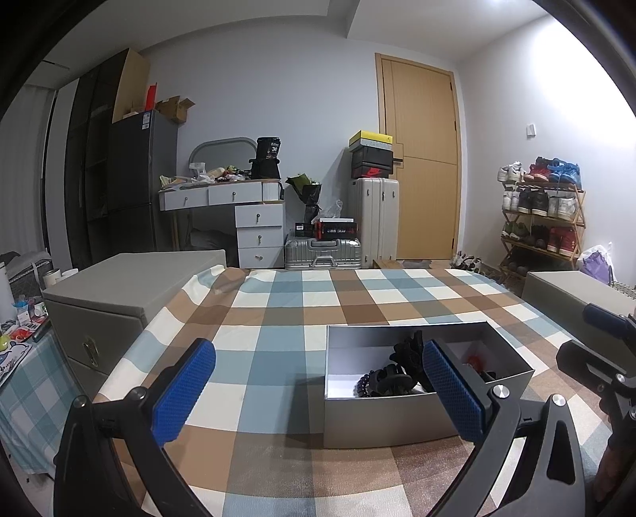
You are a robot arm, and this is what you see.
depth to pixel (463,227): 88 inches
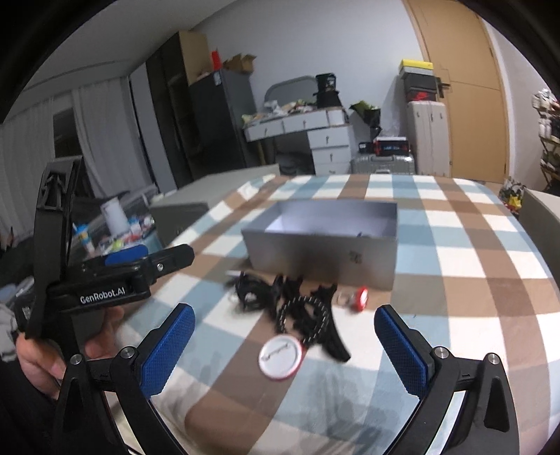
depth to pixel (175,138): 89 inches
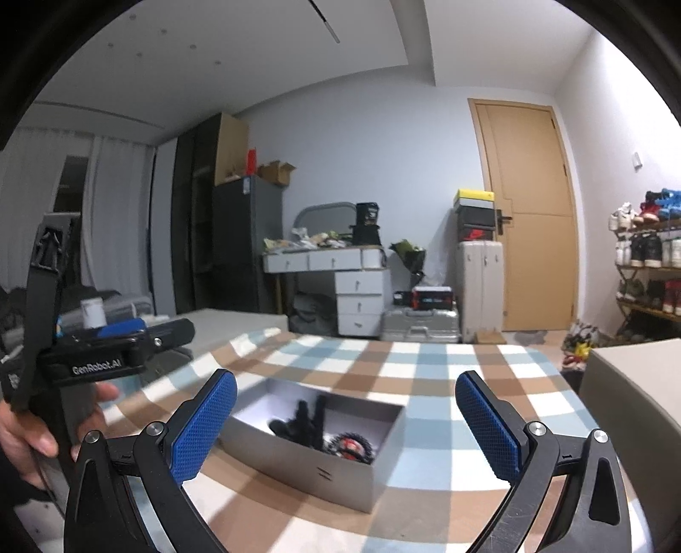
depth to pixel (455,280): 77 inches
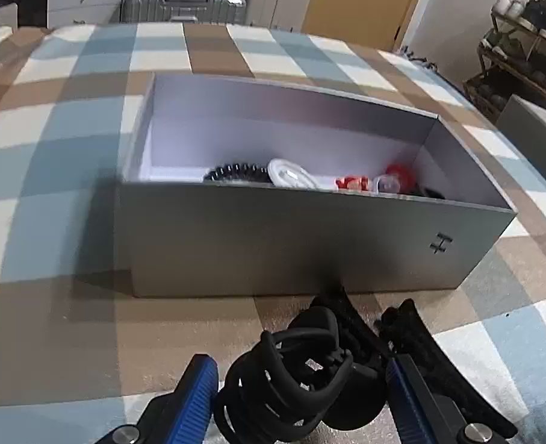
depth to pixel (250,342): 6 inches
